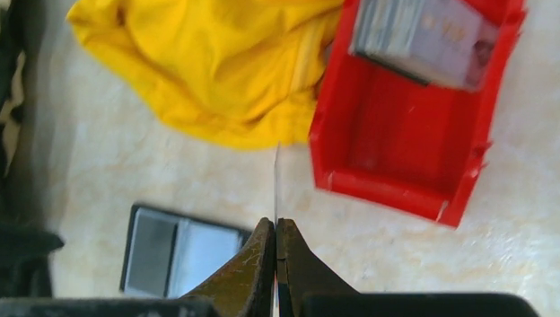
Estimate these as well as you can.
How far does the camera sit from the surface at (73, 19)? I need it in inches.

14.7 in.

How far away from the viewer does the surface at (467, 248) sit? I need it in inches.

12.4 in.

In three-dimensional space, how far apart are the surface at (293, 2) and the surface at (260, 38)? I need it in inches.

1.7 in.

Find the real distance, not the image one, between the surface at (73, 19) and the surface at (273, 23). I need it in inches.

7.8 in.

How far into the scene is the surface at (273, 23), counting from the camera? I need it in inches.

12.7 in.

So how far is the surface at (270, 91) from the surface at (177, 188)? I need it in inches.

6.5 in.

